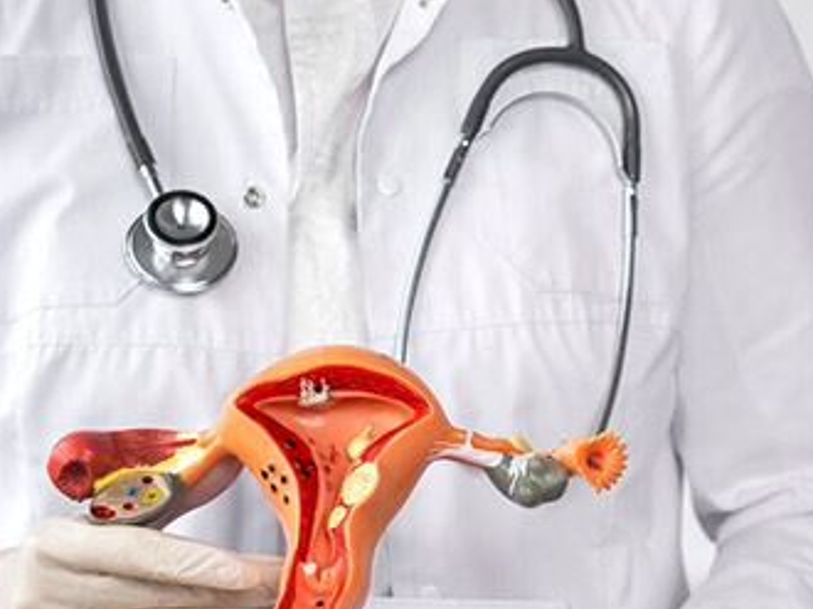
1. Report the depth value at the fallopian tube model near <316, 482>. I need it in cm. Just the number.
137.0
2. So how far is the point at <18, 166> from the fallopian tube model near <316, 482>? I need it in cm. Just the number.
21.1
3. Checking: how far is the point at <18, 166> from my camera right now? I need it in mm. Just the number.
1460
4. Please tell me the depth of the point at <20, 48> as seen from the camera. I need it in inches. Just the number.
57.9
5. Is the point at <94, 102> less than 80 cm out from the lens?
Nope
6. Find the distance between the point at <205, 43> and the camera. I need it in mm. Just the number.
1480
